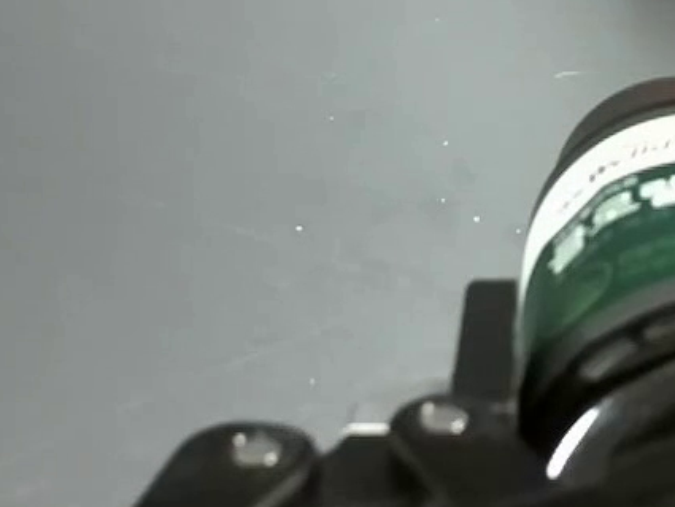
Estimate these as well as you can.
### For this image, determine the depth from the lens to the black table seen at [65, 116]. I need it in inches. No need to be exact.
17 inches

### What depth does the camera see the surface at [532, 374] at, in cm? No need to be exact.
14 centimeters

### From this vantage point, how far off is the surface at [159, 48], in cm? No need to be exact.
42 centimeters

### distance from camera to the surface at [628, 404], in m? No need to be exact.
0.13 meters

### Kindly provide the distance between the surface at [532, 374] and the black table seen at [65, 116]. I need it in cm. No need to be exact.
33 centimeters

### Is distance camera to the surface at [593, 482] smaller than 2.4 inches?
no

